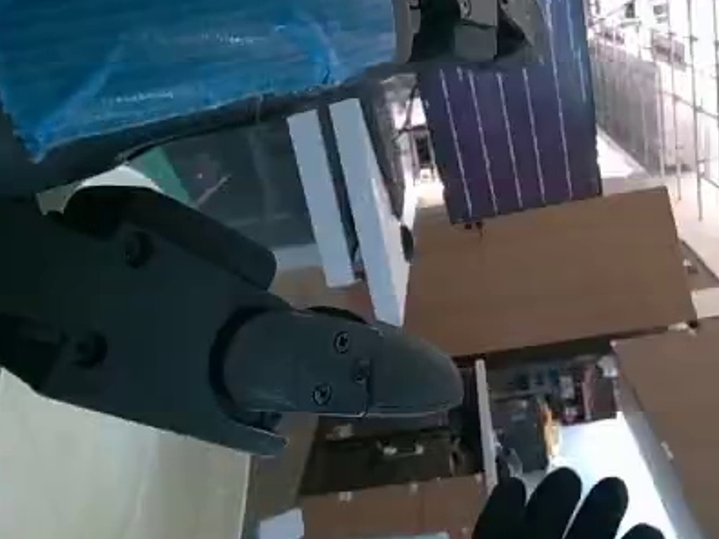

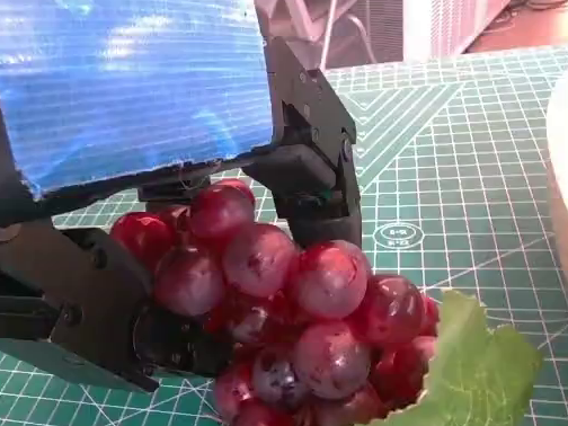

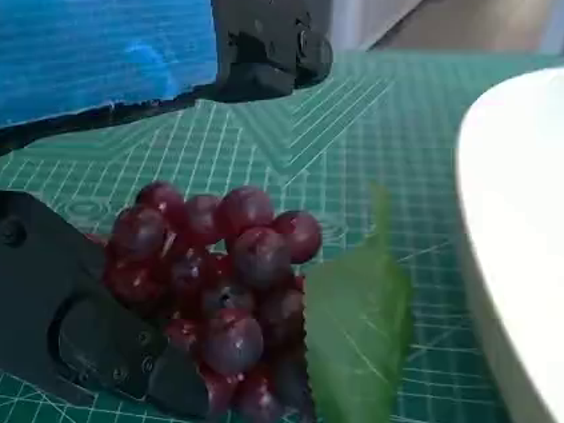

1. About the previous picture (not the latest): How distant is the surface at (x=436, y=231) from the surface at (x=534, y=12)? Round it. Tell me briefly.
Roughly 9 feet.
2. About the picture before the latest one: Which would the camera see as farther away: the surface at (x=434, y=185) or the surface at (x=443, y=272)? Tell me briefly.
Looks like the surface at (x=434, y=185).
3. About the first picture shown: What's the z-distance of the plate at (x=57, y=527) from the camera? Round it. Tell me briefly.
1 foot, roughly.
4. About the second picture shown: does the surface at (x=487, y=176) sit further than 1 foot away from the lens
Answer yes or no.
No
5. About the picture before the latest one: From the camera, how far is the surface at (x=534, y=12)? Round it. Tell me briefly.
Depth: 8 feet.
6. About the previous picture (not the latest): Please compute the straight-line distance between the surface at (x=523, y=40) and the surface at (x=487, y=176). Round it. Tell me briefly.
I get 8 feet.
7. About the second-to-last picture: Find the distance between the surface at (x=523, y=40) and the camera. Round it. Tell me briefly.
Somewhere near 7 feet.
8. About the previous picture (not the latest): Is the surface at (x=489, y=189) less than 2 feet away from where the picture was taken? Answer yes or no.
Yes
